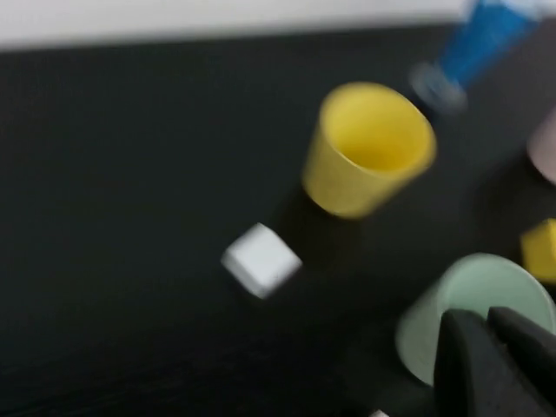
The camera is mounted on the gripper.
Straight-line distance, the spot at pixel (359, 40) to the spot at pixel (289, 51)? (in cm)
8.3
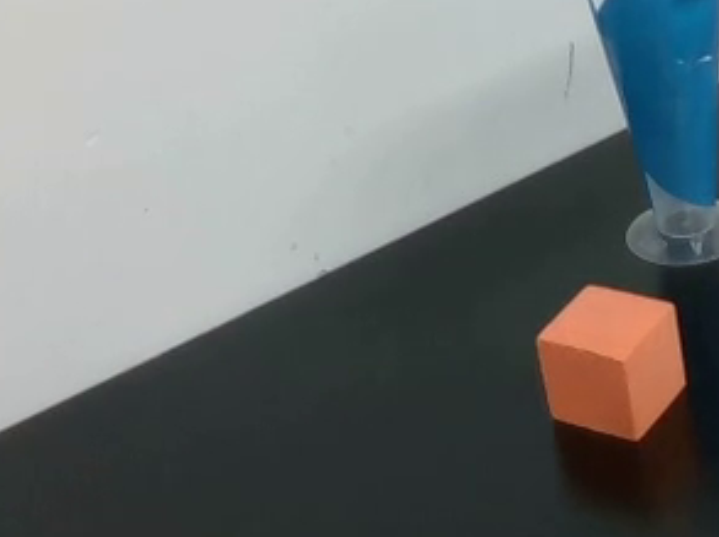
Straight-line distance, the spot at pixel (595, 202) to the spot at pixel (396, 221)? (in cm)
8.9
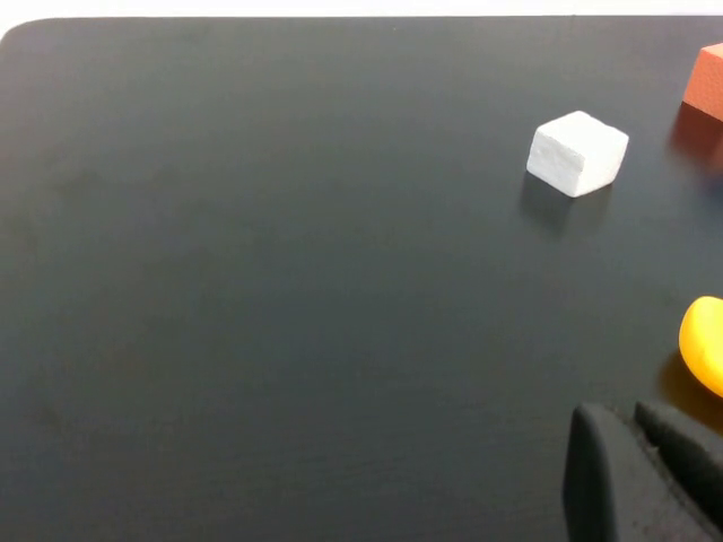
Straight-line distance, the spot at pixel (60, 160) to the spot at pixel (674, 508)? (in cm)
34.2
